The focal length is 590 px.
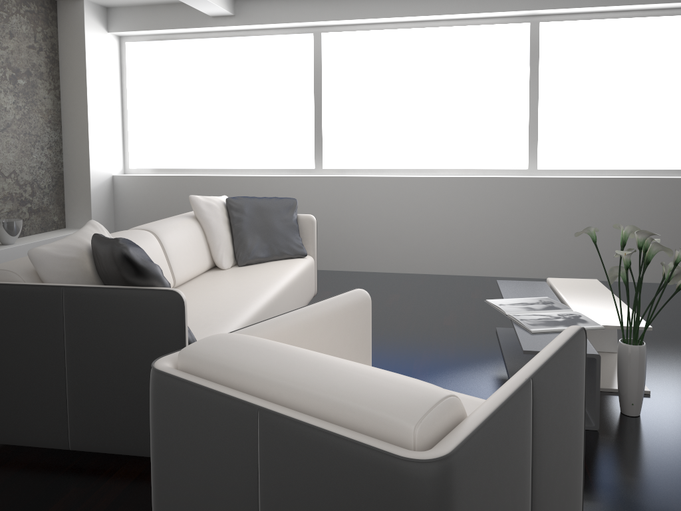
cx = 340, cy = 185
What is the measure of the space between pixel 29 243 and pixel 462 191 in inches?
142

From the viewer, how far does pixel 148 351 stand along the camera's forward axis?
6.72 ft

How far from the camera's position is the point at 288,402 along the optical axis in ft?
3.74

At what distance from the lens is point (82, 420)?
2115mm

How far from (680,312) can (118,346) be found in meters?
3.66

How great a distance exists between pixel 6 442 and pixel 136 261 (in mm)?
887

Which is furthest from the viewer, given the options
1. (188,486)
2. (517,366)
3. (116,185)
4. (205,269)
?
(116,185)

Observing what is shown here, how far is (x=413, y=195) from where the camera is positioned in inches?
205

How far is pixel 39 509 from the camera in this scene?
1.87m

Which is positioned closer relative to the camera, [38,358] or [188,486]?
[188,486]

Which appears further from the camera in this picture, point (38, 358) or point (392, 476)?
point (38, 358)

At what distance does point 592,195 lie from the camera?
4.89 m

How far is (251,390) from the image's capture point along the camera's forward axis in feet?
3.94

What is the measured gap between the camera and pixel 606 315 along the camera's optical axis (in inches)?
113

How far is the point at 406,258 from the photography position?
5254mm

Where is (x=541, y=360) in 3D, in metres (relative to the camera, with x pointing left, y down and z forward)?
(-0.46, 0.40, 1.34)

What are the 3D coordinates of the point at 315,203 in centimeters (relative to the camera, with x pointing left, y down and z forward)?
(23, 17, 539)

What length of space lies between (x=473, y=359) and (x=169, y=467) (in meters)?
2.18

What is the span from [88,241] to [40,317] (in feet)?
1.44

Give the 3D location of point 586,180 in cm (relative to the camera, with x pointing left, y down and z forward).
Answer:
(-206, -4, 489)

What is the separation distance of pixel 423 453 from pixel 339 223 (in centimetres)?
442

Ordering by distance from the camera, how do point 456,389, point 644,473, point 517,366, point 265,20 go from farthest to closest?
1. point 265,20
2. point 517,366
3. point 456,389
4. point 644,473

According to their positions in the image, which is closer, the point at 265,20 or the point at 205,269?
the point at 205,269
